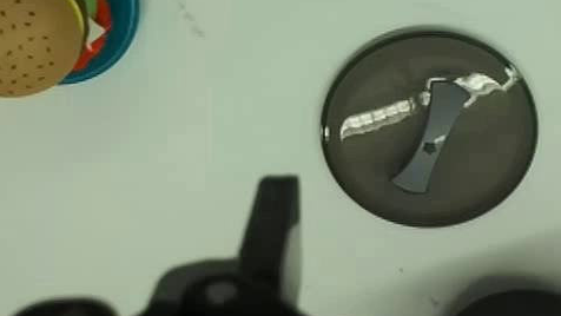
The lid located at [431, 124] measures eleven centimetres across.
